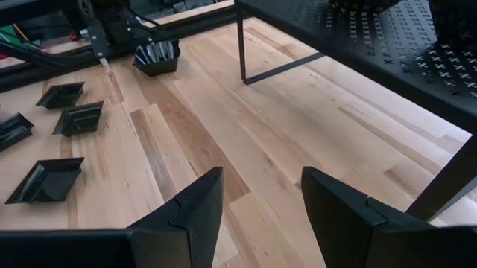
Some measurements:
In the gripper frame, the vertical correction needed to align with the mini shaped plate @ 45,185 is 10.2 centimeters down.
Only counting the approach direction, the mini shaped plate @ 45,185 is forward of the fingertip plane by 15.3 centimeters.
The lateral correction needed for the mini shaped plate @ 45,185 is to the left.
